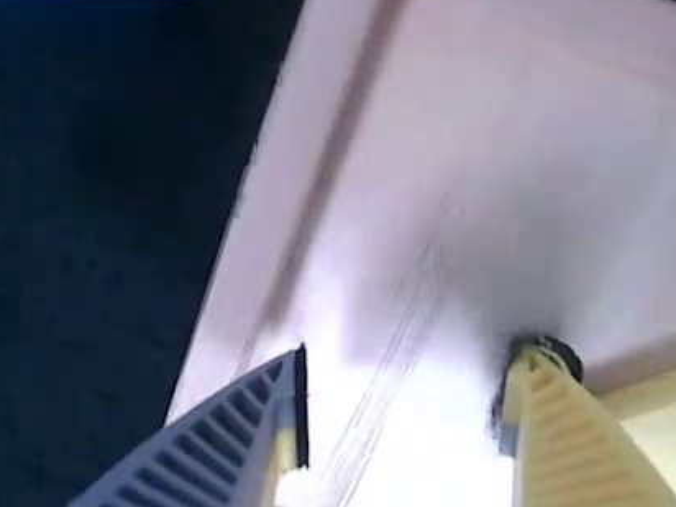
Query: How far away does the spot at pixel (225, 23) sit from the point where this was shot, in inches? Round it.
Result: Roughly 5in from the viewpoint.
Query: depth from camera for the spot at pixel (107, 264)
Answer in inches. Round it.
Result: Its depth is about 6in.
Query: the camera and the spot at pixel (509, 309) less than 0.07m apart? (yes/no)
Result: No
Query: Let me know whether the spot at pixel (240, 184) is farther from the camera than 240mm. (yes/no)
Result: No
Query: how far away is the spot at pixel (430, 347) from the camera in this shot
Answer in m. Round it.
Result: Looks like 0.14m.
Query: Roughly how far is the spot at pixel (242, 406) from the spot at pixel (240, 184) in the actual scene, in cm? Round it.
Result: Straight line: 5cm.
